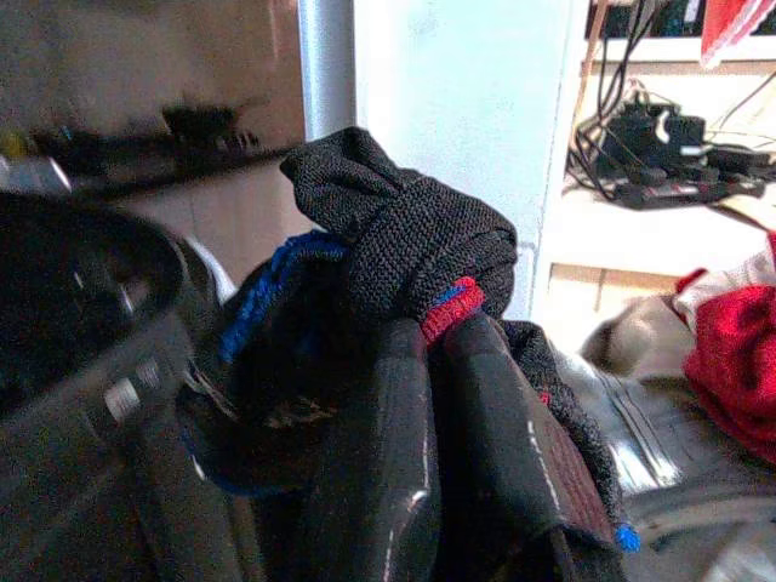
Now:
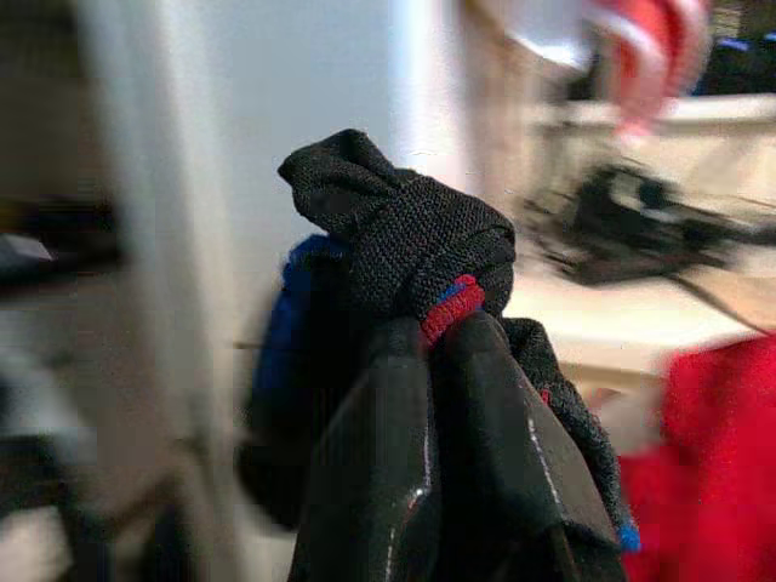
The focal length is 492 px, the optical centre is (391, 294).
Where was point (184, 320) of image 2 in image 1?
hidden
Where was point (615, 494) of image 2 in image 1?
on the gripper
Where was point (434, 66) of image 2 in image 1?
out of view
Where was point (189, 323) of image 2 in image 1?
hidden
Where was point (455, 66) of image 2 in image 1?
out of view
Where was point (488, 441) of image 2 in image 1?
on the gripper
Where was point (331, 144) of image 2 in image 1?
on the gripper
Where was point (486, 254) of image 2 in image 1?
on the gripper
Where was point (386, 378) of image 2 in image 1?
on the gripper
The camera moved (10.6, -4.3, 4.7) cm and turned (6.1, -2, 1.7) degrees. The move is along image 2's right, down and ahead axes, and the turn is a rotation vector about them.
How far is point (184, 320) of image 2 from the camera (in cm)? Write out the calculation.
In image 1: hidden, so can't triangulate
Depth ≈ 31.1 cm
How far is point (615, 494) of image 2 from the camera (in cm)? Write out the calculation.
In image 1: it moves with the camera, so can't triangulate
Depth ≈ 8.6 cm
